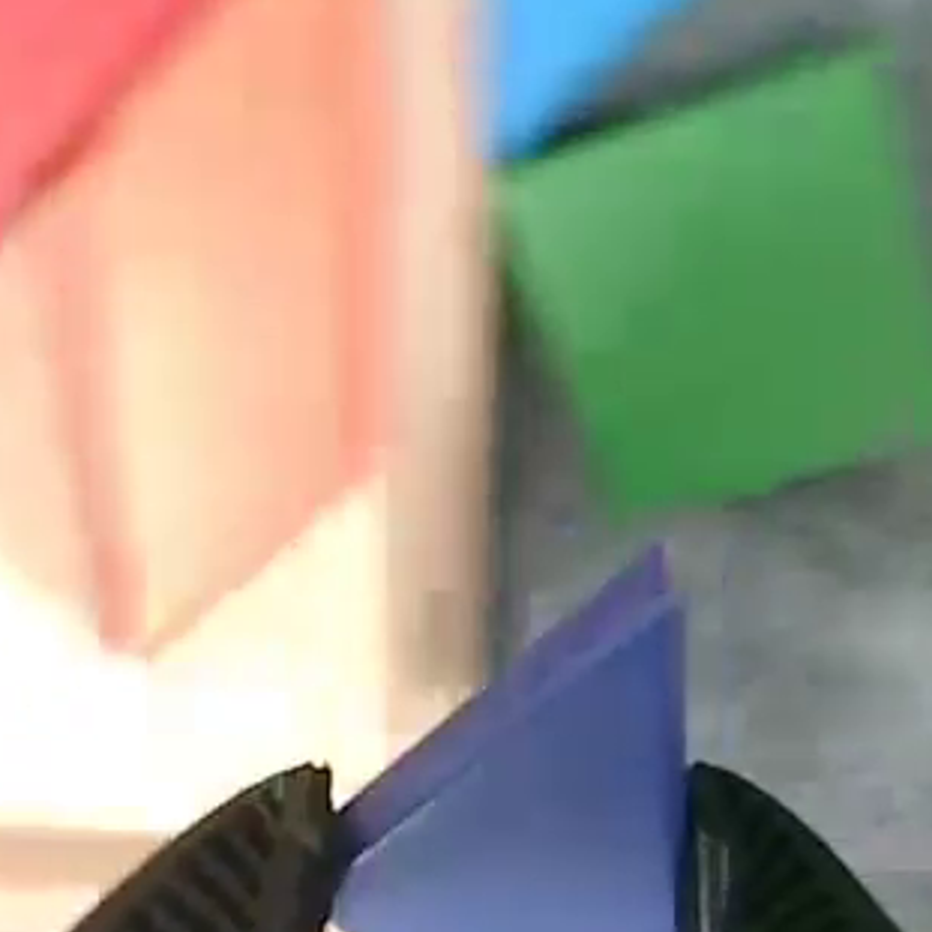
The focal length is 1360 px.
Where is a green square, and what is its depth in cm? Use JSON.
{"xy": [720, 268], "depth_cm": 12.4}
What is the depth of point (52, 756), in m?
0.16
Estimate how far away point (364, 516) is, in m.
0.14
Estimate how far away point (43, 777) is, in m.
0.16
